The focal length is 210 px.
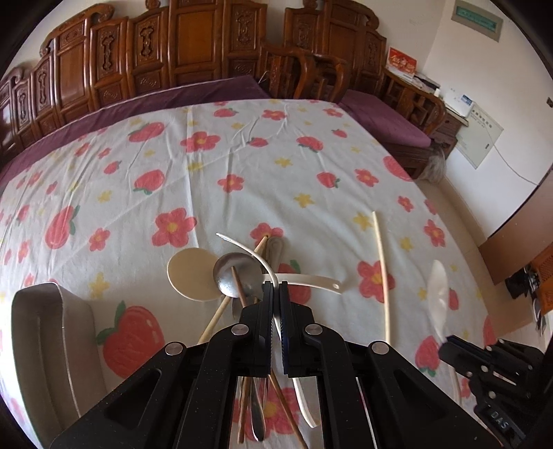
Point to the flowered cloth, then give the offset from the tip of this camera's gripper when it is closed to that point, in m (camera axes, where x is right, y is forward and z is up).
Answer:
(242, 155), offset (-0.052, 0.180, 0.157)

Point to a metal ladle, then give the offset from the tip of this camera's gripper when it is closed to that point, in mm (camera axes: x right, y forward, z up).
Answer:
(225,277), offset (-46, 58, -4)

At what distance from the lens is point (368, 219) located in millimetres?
275

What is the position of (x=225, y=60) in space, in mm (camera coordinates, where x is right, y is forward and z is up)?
(-246, 757, 857)

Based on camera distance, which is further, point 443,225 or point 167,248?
point 443,225

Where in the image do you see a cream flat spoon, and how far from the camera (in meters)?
(192, 275), 0.180 meters

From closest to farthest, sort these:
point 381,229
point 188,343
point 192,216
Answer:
1. point 188,343
2. point 192,216
3. point 381,229

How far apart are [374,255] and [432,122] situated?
1.090 meters

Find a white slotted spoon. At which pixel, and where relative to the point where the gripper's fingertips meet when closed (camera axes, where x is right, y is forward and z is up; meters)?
[311, 282], offset (0.033, 0.061, -0.009)

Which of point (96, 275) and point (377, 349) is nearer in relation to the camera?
point (377, 349)

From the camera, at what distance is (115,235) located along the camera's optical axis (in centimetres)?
20.8

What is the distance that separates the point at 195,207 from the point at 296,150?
0.195 metres

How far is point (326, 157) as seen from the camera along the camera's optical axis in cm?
34.0

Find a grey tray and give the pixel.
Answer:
[66, 345]

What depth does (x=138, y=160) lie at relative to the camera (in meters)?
0.283

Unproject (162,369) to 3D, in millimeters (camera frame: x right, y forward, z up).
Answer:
(-38, 53, -45)

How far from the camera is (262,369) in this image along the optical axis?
6.7 centimetres

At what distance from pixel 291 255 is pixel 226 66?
3.455 feet

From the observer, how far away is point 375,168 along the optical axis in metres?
0.350

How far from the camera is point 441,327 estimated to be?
19.6 cm

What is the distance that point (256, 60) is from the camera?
2.628 ft

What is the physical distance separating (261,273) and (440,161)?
1693 millimetres
